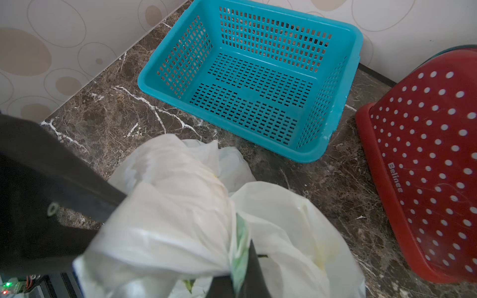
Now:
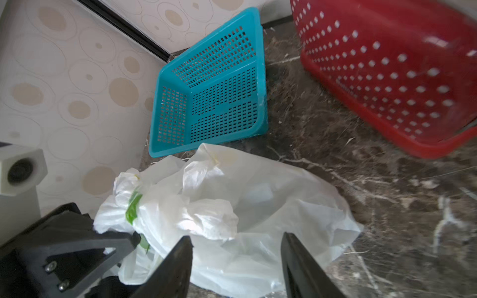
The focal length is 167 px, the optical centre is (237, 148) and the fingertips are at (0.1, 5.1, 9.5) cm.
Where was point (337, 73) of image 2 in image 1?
[396, 156]
